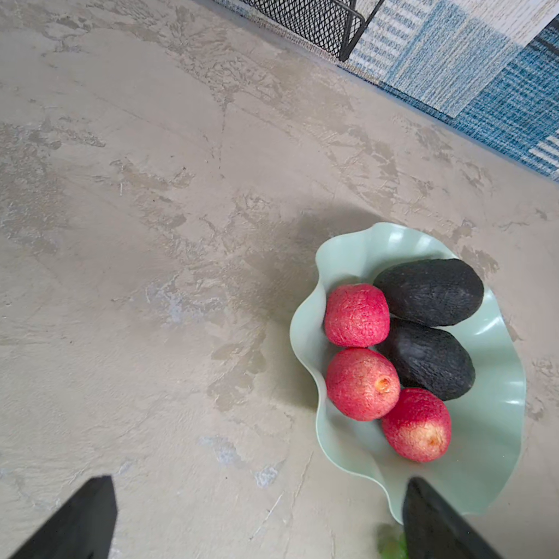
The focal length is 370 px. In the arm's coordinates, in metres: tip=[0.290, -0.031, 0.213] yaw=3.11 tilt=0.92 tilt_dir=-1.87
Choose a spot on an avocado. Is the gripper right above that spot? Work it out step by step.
Avocado: pixel (435, 290)
Where the gripper would land: (162, 477)
Offset right in the picture ~ 0.210 m
Offset up in the picture ~ 0.137 m
Picture right, in the arm's axes = (cos(yaw), sin(yaw)) = (cos(3.11), sin(3.11)) = (-1.000, 0.032)
Picture up, in the arm's axes = (-sin(yaw), cos(yaw)) = (-0.032, -1.000)
Move = offset right * picture right + offset up * picture up = 0.210 * (-1.000, 0.032) + 0.137 * (-0.032, -1.000) = (-0.214, -0.130) m
Goal = tip + move = (0.290, -0.031) + (-0.214, -0.130) = (0.076, -0.161) m
Length of the move = sqrt((-0.214)**2 + (-0.130)**2) = 0.250 m
Lined up (within 0.02 m)? 0.250 >= 0.02, so no
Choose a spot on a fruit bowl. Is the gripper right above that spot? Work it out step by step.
Fruit bowl: pixel (468, 474)
Where the gripper would land: (162, 477)
Offset right in the picture ~ 0.249 m
Offset up in the picture ~ 0.000 m
Picture right, in the arm's axes = (cos(yaw), sin(yaw)) = (cos(3.11), sin(3.11)) = (-1.000, 0.032)
Picture up, in the arm's axes = (-sin(yaw), cos(yaw)) = (-0.032, -1.000)
Move = offset right * picture right + offset up * picture up = 0.249 * (-1.000, 0.032) + 0.000 * (-0.032, -1.000) = (-0.249, 0.008) m
Goal = tip + move = (0.290, -0.031) + (-0.249, 0.008) = (0.041, -0.023) m
Length of the move = sqrt((-0.249)**2 + 0.008**2) = 0.249 m
Lined up (within 0.02 m)? 0.249 >= 0.02, so no
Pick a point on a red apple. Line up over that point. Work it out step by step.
Red apple: pixel (362, 379)
Where the gripper would land: (162, 477)
Offset right in the picture ~ 0.142 m
Offset up in the picture ~ 0.066 m
Picture right, in the arm's axes = (cos(yaw), sin(yaw)) = (cos(3.11), sin(3.11)) = (-1.000, 0.032)
Picture up, in the arm's axes = (-sin(yaw), cos(yaw)) = (-0.032, -1.000)
Move = offset right * picture right + offset up * picture up = 0.142 * (-1.000, 0.032) + 0.066 * (-0.032, -1.000) = (-0.144, -0.061) m
Goal = tip + move = (0.290, -0.031) + (-0.144, -0.061) = (0.146, -0.092) m
Length of the move = sqrt((-0.144)**2 + (-0.061)**2) = 0.156 m
Lined up to begin with (within 0.02 m)? 0.156 >= 0.02, so no
